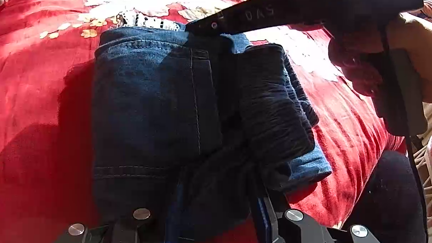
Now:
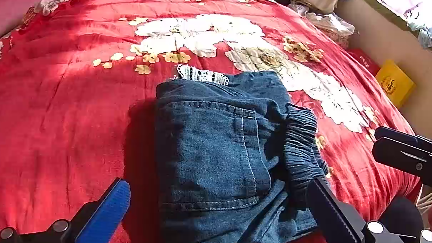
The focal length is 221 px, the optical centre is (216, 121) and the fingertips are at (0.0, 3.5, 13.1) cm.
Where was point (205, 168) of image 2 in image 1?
[139, 117]
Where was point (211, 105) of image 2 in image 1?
[152, 44]
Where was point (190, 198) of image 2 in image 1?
[120, 159]
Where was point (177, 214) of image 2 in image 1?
[107, 180]
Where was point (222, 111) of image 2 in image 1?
[165, 51]
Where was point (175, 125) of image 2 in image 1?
[108, 71]
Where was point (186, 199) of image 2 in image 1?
[116, 160]
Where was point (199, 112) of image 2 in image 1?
[135, 52]
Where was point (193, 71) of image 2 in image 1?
[139, 18]
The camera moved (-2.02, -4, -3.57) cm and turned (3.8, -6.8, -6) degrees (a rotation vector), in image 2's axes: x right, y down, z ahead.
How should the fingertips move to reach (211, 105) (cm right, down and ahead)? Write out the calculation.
Same point in image 1: (152, 44)
Lens distortion: too large to triangulate
Depth by eye ≈ 20.5 cm
Right of the camera = (x - centre x) * depth / focal length = (211 - 216) * 20.5 / 221 = -0.5 cm
Down from the camera = (y - centre y) * depth / focal length = (105 - 121) * 20.5 / 221 = -1.5 cm
Offset = (right, down, depth) - fingertips = (-0.5, -1.5, 20.5) - (0.0, 3.5, 13.1) = (-0.5, -5.0, 7.4) cm
Between the fingers? no
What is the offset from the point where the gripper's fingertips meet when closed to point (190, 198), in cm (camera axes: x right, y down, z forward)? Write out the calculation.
Same point in image 1: (120, 159)
Lens distortion: small
With the camera's turn undone = (120, 159) rotated by (-3.8, 6.8, 6) degrees = (145, 164)
Parallax in x = 145 - 190 = -45 px
Pixels from centre = 145 - 216 = -71 px
Depth = (focal length * move right - pixels from centre * move ahead) / parallax = (221 * (-2.02) - (-71) * (-3.57)) / (-45) = (-446.42 - 253.47) / (-45) = -699.89 / (-45) = 15.6 cm
Right of the camera ≈ -1.9 cm
Down from the camera ≈ 5.7 cm
Offset = (right, down, depth) - fingertips = (-1.9, 5.7, 15.6) - (0.0, 3.5, 13.1) = (-1.9, 2.2, 2.5) cm
Between the fingers? no
